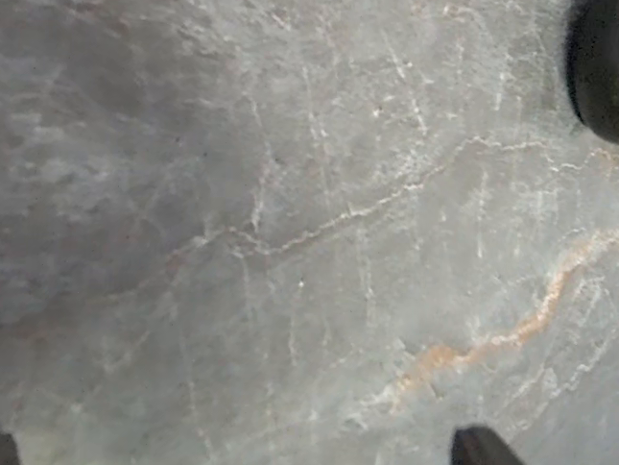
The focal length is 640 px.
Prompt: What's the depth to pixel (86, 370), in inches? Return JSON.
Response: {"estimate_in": 4.3}

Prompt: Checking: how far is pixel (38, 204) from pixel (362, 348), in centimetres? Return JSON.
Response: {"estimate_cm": 8.6}

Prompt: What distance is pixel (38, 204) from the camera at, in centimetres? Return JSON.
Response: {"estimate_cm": 9.6}

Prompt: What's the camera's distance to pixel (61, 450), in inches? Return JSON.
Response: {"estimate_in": 4.2}

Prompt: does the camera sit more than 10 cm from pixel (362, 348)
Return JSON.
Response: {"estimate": true}

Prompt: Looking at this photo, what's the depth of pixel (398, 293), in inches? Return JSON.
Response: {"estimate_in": 6.5}

